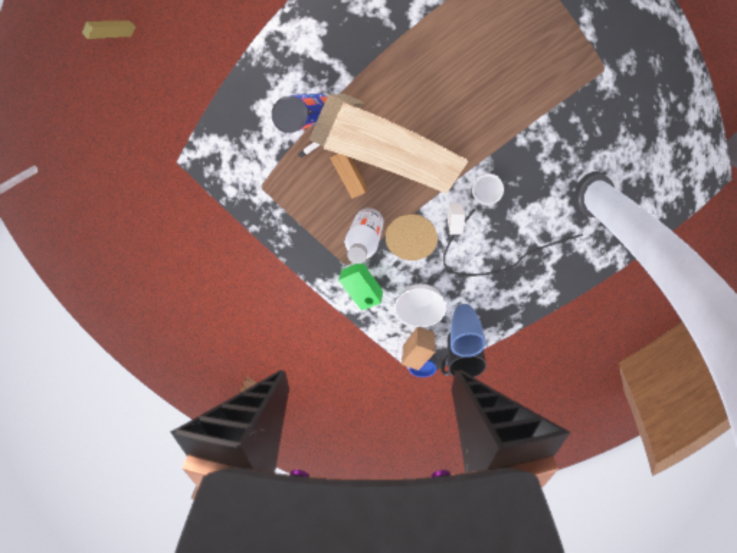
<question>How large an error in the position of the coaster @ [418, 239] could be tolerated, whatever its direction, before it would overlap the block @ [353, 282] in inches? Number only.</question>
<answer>2.6</answer>
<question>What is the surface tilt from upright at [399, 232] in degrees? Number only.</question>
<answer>90</answer>
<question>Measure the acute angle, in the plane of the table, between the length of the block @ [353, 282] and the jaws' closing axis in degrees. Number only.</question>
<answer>59</answer>
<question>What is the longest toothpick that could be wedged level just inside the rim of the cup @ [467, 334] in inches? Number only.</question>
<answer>2.5</answer>
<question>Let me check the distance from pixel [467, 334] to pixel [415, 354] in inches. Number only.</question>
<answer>5.1</answer>
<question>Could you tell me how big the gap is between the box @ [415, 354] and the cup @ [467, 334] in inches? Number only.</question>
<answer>2.4</answer>
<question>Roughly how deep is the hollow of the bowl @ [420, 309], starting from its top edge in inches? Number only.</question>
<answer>1.5</answer>
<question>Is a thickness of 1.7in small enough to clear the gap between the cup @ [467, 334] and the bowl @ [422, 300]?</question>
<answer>No</answer>
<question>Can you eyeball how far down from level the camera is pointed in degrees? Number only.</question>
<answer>54</answer>
